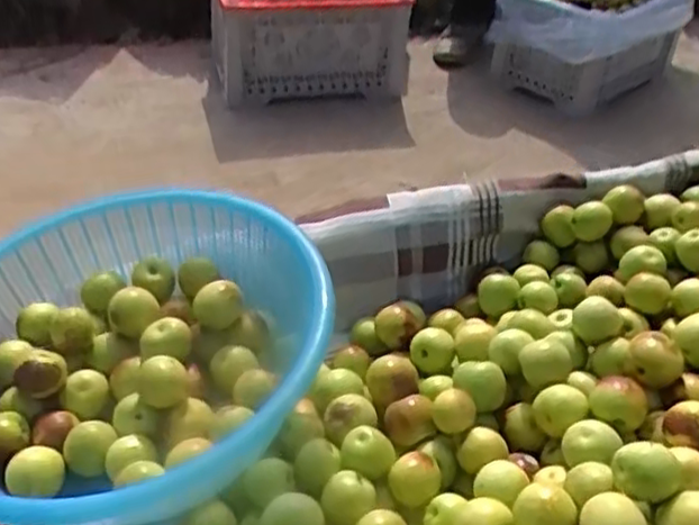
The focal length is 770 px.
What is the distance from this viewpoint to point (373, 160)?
142.8 cm

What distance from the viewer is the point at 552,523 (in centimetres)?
41.9

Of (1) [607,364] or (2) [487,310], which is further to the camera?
(2) [487,310]

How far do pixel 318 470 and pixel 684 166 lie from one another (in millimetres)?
428

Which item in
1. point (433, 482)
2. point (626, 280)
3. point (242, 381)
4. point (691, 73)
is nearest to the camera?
point (433, 482)

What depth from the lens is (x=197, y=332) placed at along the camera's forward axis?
1.789 ft

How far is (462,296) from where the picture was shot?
0.663 m

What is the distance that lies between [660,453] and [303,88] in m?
1.203

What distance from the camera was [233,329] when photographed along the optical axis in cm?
56.9

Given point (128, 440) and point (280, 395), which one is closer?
point (280, 395)

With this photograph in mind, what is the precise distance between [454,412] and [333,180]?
0.957 meters

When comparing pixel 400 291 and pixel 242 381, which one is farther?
pixel 400 291

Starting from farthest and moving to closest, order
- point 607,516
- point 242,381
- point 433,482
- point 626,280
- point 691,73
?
point 691,73, point 626,280, point 242,381, point 433,482, point 607,516

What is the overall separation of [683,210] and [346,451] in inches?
13.39

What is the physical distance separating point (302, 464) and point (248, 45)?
1.086 m

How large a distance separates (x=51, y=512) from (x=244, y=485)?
12.5 centimetres

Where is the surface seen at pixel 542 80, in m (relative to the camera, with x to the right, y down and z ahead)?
(0.413, -0.390, 1.645)

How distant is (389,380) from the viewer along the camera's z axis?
0.544 metres

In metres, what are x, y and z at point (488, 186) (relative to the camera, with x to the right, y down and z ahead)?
(0.116, -0.064, 0.644)

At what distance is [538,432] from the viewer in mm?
508

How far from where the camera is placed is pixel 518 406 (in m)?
0.518

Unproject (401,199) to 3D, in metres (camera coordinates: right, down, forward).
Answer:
(0.043, -0.052, 0.639)

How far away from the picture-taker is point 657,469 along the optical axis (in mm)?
409
